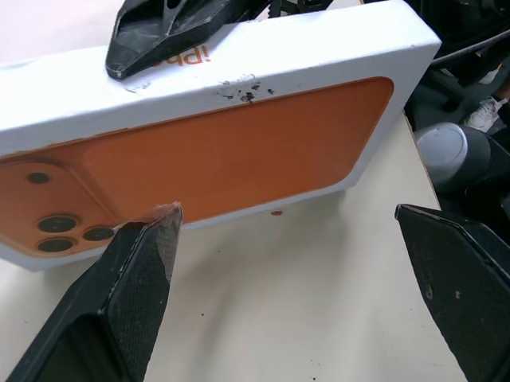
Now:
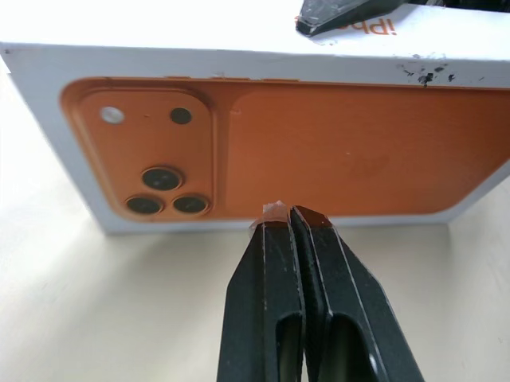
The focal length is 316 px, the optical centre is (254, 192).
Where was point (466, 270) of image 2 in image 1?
[398, 252]
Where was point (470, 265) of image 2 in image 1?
[401, 247]
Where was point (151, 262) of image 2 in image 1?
hidden
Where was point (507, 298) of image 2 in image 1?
hidden
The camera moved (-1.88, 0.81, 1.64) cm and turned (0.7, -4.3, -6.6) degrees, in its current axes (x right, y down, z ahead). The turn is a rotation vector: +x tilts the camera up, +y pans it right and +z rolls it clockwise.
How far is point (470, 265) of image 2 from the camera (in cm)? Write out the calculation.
Same point in image 1: (401, 247)
Lens distortion: small
With the camera's turn undone = (401, 247) rotated by (-0.7, 4.3, 6.6) degrees = (423, 272)
Parallax in x = 423 − 470 = -47 px
Pixels from centre = 423 − 254 = 169 px
Depth = (focal length × move right − pixels from centre × move ahead) / parallax = (316 × (-1.88) − 169 × 1.64) / (-47) = (-594.08 − 277.16) / (-47) = -871.24 / (-47) = 18.5 cm
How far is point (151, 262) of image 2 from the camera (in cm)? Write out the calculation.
Same point in image 1: hidden, so can't triangulate
Depth ≈ 16.1 cm
